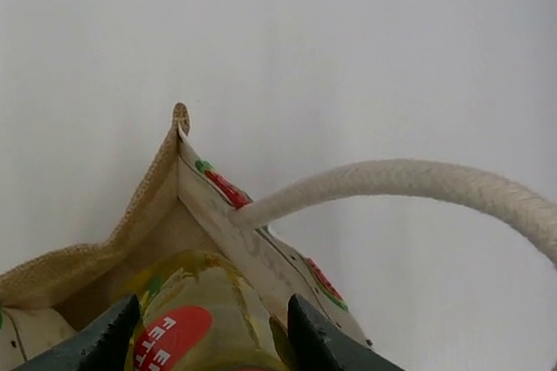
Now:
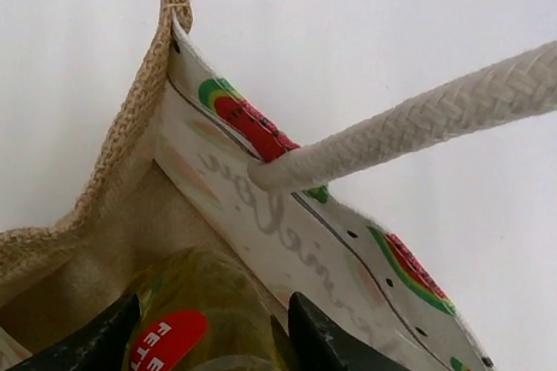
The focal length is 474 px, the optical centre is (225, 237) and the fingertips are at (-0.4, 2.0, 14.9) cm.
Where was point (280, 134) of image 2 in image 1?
[240, 194]
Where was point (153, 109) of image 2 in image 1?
[166, 174]
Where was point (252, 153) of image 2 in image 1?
[229, 203]
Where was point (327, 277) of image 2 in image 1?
[292, 288]
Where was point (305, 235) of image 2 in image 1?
[273, 258]
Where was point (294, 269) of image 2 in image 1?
[274, 282]
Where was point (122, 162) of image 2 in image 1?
[144, 206]
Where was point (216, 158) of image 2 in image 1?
[215, 202]
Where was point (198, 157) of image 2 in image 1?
[204, 200]
